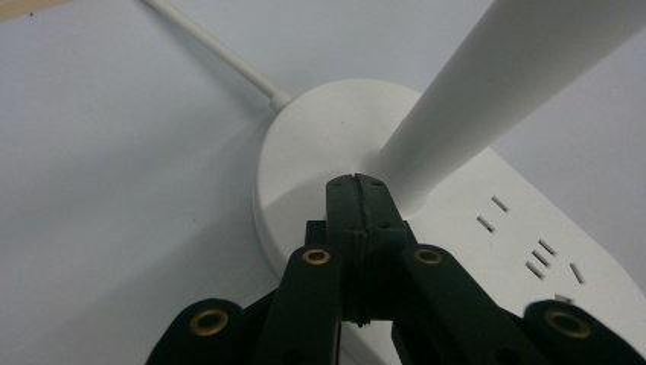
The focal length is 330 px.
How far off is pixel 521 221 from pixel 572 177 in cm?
8.9

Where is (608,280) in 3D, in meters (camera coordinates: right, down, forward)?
(0.112, 0.039, 0.129)

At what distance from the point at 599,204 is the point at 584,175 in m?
0.02

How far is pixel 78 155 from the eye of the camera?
5.24 inches

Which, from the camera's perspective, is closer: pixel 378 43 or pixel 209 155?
pixel 209 155

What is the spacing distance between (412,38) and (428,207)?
0.13 meters

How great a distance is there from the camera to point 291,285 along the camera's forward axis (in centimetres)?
6.2

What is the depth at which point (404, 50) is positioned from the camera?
0.662ft

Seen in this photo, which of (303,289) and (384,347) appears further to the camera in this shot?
(384,347)

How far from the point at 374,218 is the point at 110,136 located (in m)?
0.12

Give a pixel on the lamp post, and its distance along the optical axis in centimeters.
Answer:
(488,92), 6.8 centimeters

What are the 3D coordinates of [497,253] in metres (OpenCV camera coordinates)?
(0.065, 0.026, 0.123)

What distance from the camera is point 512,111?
0.231 ft

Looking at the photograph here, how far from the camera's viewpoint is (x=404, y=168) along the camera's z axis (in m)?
0.09

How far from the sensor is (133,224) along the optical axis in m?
0.13

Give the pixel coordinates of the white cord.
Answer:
(217, 49)

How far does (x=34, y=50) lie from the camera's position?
14.7 cm

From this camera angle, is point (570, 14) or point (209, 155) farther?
point (209, 155)

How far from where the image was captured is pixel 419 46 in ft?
0.68
